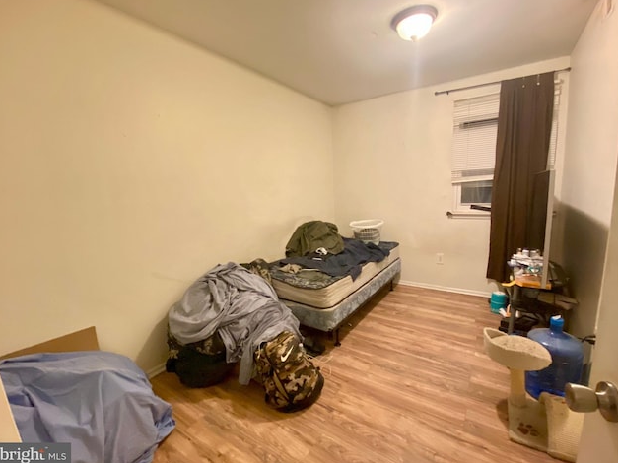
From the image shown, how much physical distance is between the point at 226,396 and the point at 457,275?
9.40 ft

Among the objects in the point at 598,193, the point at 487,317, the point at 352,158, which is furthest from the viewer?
the point at 352,158

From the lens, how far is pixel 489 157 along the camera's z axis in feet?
10.00

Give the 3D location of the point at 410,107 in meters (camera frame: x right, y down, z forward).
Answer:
(1.24, -1.52, 3.42)

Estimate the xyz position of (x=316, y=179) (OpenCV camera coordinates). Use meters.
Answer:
(0.11, -0.71, 3.82)

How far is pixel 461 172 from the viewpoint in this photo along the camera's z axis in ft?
10.6

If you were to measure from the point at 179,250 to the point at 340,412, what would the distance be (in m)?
1.63

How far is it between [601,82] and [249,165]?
8.81ft

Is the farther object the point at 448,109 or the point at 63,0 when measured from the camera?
the point at 448,109

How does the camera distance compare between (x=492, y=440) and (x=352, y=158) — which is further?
(x=352, y=158)

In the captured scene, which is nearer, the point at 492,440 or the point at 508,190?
the point at 492,440

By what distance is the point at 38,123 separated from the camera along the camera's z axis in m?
1.54

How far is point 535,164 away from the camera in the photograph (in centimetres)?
275

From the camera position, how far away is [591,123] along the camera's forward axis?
6.46 feet

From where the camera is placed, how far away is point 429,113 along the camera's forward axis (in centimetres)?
332

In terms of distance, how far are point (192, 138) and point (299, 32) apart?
116cm

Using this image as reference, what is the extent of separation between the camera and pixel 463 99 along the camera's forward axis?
3.11 m

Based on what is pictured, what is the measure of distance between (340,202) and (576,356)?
3005 mm

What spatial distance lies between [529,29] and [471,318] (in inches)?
98.5

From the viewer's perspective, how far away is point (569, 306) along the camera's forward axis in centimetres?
202

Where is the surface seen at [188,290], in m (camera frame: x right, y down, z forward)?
(-0.94, 0.46, 2.17)

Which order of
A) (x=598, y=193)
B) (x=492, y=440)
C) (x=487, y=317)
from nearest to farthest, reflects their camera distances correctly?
(x=492, y=440) → (x=598, y=193) → (x=487, y=317)

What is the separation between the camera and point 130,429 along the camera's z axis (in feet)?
4.62
